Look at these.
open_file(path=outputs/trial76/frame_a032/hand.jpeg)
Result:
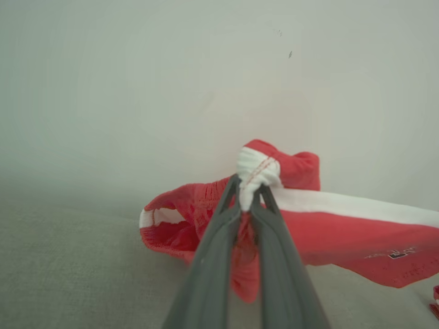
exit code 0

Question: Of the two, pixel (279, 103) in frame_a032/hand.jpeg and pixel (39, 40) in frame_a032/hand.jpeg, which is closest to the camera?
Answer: Pixel (39, 40) in frame_a032/hand.jpeg.

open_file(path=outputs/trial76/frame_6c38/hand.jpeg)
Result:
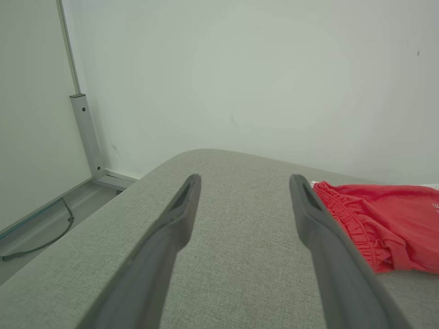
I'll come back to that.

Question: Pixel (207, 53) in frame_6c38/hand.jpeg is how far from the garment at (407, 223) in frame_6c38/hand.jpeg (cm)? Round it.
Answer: 52 centimeters.

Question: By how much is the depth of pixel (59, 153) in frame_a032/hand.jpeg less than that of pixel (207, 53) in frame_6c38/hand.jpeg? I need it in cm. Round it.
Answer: 23 centimeters.

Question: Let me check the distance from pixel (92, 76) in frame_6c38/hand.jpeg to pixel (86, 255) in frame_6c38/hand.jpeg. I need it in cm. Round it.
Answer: 63 centimeters.

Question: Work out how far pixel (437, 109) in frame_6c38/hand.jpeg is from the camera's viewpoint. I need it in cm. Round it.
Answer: 41 centimeters.

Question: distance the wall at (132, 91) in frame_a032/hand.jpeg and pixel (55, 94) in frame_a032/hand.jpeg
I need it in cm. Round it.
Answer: 9 centimeters.

